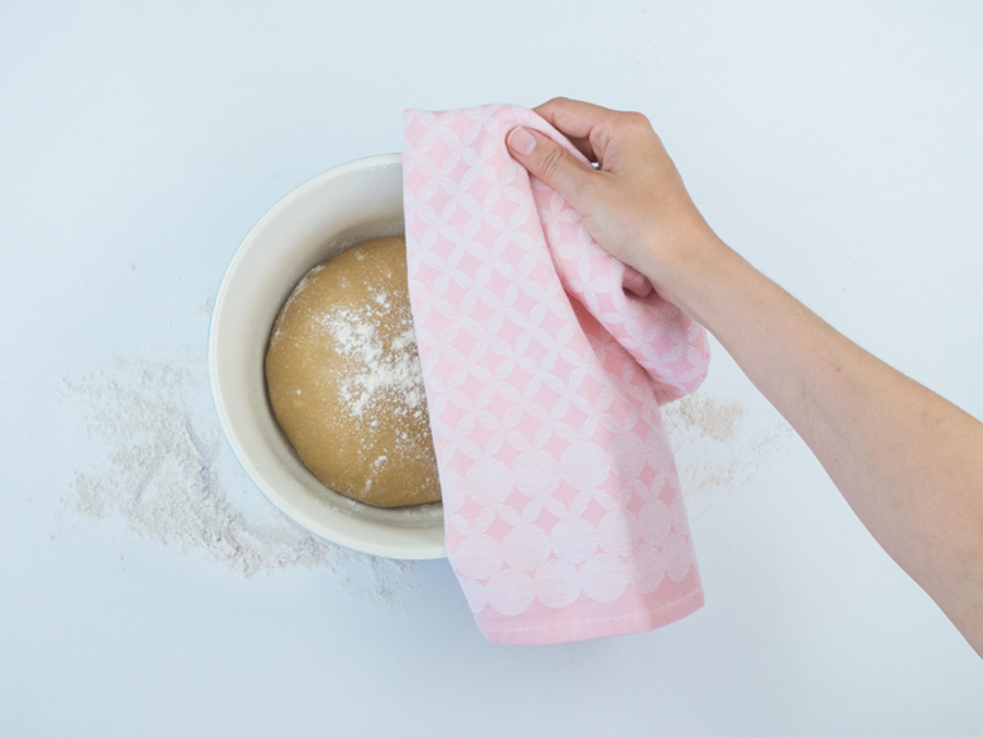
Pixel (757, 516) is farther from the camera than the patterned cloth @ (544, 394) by 22.2cm.
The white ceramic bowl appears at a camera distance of 54.9cm.
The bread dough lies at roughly 54.4cm from the camera.
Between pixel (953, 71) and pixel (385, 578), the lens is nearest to pixel (385, 578).
